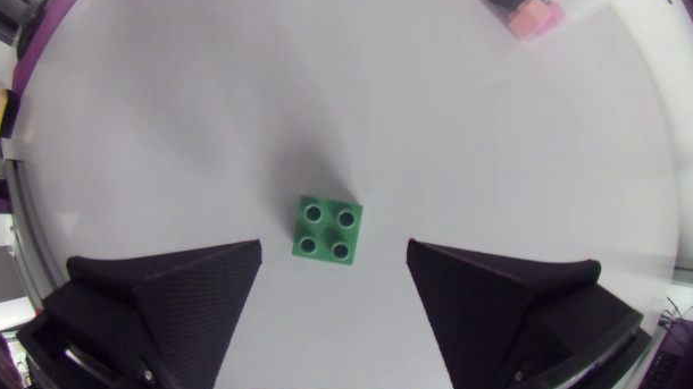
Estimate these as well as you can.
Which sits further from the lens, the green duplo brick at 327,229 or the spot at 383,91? The spot at 383,91
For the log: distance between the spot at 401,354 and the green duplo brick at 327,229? 0.103 m
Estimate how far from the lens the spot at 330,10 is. 0.147 m
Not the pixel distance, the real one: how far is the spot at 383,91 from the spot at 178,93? 0.139 m
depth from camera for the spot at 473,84 0.151 m
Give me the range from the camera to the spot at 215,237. 0.142 m
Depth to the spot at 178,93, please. 0.142 m
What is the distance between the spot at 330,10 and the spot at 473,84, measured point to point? 0.112 m
